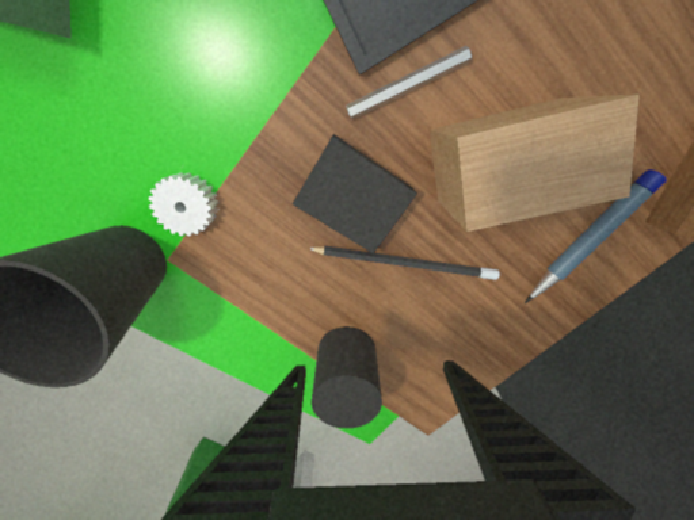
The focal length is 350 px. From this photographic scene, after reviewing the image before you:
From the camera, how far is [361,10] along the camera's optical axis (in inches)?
8.00

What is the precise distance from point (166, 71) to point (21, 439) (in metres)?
2.09

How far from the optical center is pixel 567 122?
169mm

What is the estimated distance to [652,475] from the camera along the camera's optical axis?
0.43m

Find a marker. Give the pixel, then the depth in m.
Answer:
(599, 230), 0.248 m

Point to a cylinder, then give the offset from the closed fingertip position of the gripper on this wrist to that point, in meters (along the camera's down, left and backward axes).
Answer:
(346, 379), offset (0.033, 0.014, -0.079)

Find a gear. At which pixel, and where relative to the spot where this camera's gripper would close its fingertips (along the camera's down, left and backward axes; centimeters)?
(187, 194), offset (-9.5, 12.1, -7.0)

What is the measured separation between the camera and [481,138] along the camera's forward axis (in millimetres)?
173

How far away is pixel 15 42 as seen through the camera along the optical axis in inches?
8.39

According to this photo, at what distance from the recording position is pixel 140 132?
23.4cm

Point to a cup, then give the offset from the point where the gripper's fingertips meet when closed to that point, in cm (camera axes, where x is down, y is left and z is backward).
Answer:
(57, 320), offset (-1.1, 20.7, -6.8)

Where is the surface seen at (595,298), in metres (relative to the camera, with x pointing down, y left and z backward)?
(0.032, -0.204, -0.285)

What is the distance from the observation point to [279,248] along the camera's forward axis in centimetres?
26.7

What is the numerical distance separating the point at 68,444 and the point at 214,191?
1.95 meters

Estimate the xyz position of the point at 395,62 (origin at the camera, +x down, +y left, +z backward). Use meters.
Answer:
(-0.123, -0.030, -0.217)

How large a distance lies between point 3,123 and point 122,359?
1.39 metres

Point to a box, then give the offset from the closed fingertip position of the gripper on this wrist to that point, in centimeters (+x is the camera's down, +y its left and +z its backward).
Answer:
[354, 195], offset (-9.4, 0.8, -6.5)

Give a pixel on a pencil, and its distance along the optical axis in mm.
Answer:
[407,262], 264 mm

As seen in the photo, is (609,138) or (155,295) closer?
(609,138)

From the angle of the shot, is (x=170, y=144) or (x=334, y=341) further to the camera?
(x=334, y=341)

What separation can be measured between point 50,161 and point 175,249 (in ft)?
0.33

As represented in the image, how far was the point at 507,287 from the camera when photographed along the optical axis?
281 millimetres

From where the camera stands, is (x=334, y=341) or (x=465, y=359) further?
(x=465, y=359)
